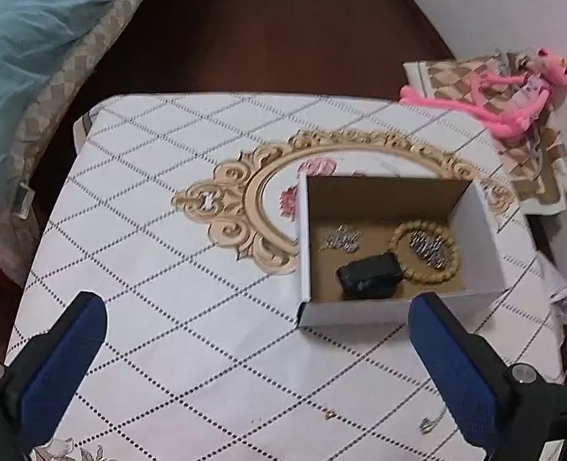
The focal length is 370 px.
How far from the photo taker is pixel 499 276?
28.5 cm

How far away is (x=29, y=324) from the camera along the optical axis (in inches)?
11.75

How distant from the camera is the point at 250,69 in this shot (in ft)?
4.10

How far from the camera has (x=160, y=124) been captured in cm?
44.9

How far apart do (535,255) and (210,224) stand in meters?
0.38

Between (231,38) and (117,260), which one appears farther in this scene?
(231,38)

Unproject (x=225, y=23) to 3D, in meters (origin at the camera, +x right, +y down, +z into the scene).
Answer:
(-0.245, -0.907, 1.430)

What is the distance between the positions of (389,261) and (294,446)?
17.5 cm

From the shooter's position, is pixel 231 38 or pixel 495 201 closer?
pixel 495 201

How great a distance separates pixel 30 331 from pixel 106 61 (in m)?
1.33

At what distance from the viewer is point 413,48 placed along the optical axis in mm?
1399

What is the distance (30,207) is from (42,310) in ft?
0.71

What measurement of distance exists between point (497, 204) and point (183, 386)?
403 mm

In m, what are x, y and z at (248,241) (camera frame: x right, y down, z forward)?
(-0.035, 0.011, 0.369)

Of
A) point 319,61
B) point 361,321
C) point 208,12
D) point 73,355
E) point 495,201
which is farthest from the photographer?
point 208,12

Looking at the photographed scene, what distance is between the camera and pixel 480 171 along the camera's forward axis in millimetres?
434

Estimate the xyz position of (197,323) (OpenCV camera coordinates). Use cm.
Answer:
(-7.6, 8.5, 32.2)

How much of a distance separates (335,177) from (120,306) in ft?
0.77

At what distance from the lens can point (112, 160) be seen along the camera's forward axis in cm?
41.4

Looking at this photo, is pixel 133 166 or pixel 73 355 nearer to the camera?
pixel 73 355

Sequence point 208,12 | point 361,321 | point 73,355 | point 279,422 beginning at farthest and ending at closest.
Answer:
1. point 208,12
2. point 361,321
3. point 279,422
4. point 73,355

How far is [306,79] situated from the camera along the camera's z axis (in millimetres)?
1230

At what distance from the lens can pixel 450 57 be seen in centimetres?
126.6
